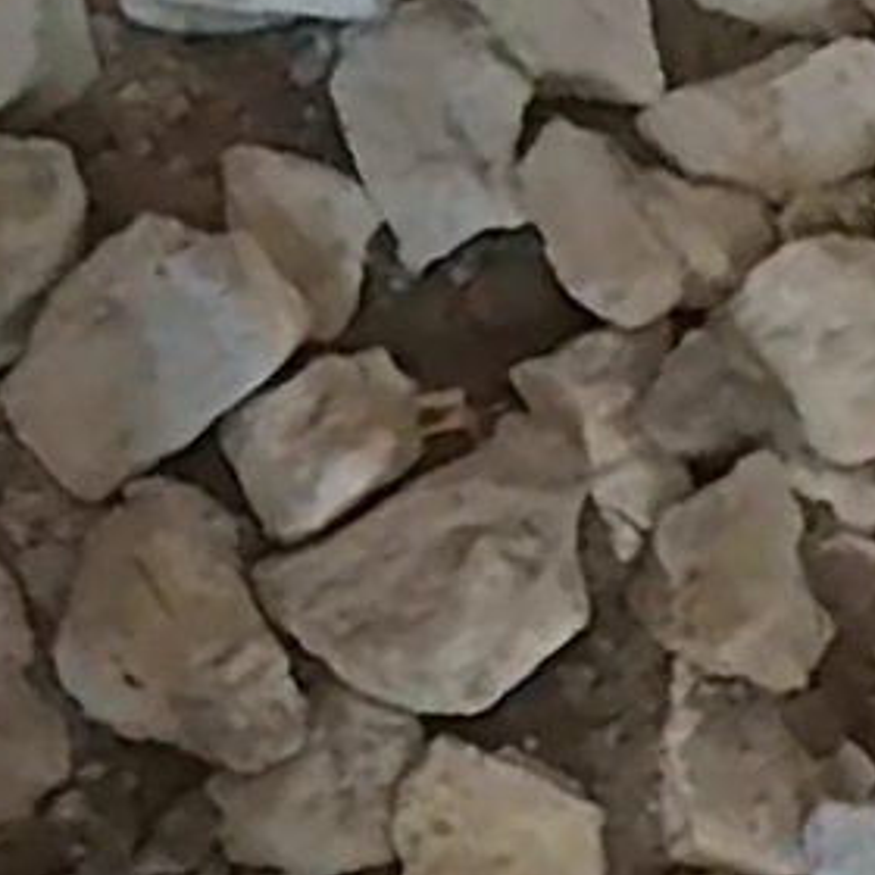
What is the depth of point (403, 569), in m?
0.649
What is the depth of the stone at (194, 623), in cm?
65.8
